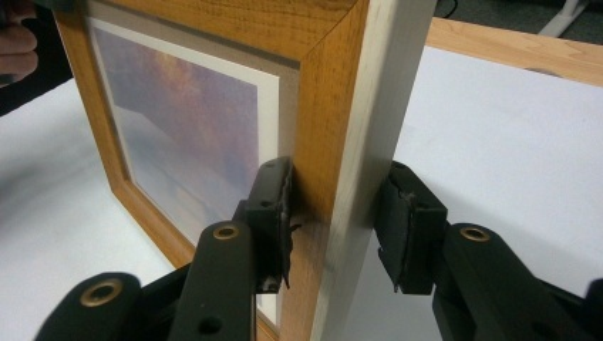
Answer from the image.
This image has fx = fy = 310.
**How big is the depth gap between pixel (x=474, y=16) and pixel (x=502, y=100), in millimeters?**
~1239 mm

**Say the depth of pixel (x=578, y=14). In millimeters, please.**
~1325 mm

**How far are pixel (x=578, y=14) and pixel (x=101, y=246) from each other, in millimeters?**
~1877 mm

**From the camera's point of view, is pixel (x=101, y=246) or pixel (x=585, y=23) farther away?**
pixel (x=585, y=23)

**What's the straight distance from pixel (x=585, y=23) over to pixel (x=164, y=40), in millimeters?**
~1806 mm

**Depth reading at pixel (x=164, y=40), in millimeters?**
~161 mm

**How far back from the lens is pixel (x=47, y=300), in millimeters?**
~242 mm

